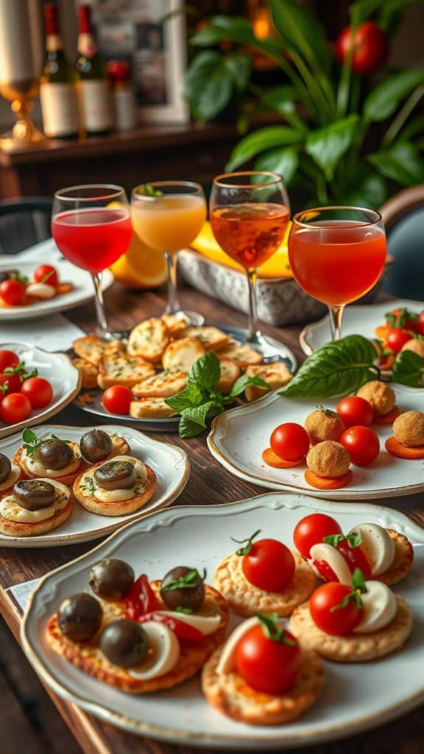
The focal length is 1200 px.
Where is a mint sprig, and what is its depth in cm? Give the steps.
Location: (206, 395)
Edges: (179, 426), (258, 375)
Span in the image = sqrt((258 - 179)**2 + (426 - 375)**2) = 94 px
Real span ~ 8.4 cm
Depth = focal length * real span / span in the image = 1200 * 8.4 / 94 = 107.2 cm
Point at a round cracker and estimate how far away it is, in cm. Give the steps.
Location: (123, 674)
Edges: (58, 654), (222, 638)
Span in the image = sqrt((222 - 58)**2 + (654 - 638)**2) = 165 px
Real span ~ 10.7 cm
Depth = focal length * real span / span in the image = 1200 * 10.7 / 165 = 77.8 cm
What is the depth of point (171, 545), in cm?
88.4
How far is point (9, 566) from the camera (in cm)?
90.1
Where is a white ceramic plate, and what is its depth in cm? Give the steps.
Location: (353, 322)
Edges: (300, 341), (422, 302)
Span in the image = sqrt((422 - 300)**2 + (341 - 302)**2) = 128 px
Real span ~ 13.5 cm
Depth = focal length * real span / span in the image = 1200 * 13.5 / 128 = 126.6 cm
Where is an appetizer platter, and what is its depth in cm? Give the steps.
Location: (169, 370)
Edges: (82, 378), (294, 356)
Span in the image = sqrt((294 - 82)**2 + (378 - 356)**2) = 213 px
Real span ~ 20.5 cm
Depth = focal length * real span / span in the image = 1200 * 20.5 / 213 = 115.5 cm
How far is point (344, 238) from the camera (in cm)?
108.2
